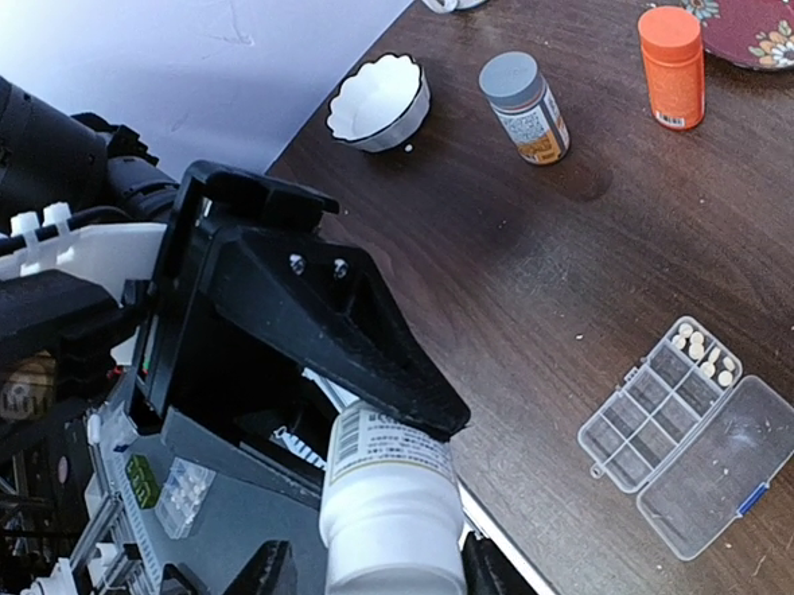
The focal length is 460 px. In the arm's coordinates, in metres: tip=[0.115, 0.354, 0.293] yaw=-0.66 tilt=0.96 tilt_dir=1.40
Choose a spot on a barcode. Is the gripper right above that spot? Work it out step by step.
Barcode: at (350, 431)
Where the gripper would land: (377, 561)
Offset right in the picture ≈ -0.010 m
Offset up in the picture ≈ 0.032 m
Picture right, in the arm's axes = (cos(yaw), sin(yaw)) = (cos(-0.66), sin(-0.66)) = (0.790, -0.613)
Picture up, in the arm's axes = (-sin(yaw), cos(yaw)) = (0.613, 0.790)
Move = offset right × picture right + offset up × picture up = -0.010 × (0.790, -0.613) + 0.032 × (0.613, 0.790) = (0.012, 0.031) m
Goal = tip + move = (0.115, 0.354) + (0.012, 0.031) = (0.127, 0.385) m
Distance to move = √(0.012² + 0.031²) = 0.033 m
Lined up (within 0.02 m)? 0.033 ≥ 0.02, so no
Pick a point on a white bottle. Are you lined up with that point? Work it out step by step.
White bottle: at (392, 518)
Where the gripper would land: (377, 561)
Offset right in the picture ≈ 0.010 m
Offset up in the picture ≈ 0.010 m
Picture right, in the arm's axes = (cos(yaw), sin(yaw)) = (cos(-0.66), sin(-0.66)) = (0.790, -0.613)
Picture up, in the arm's axes = (-sin(yaw), cos(yaw)) = (0.613, 0.790)
Move = offset right × picture right + offset up × picture up = 0.010 × (0.790, -0.613) + 0.010 × (0.613, 0.790) = (0.014, 0.002) m
Goal = tip + move = (0.115, 0.354) + (0.014, 0.002) = (0.129, 0.356) m
Distance to move = √(0.014² + 0.002²) = 0.014 m
Lined up (within 0.02 m)? 0.014 < 0.02, so yes
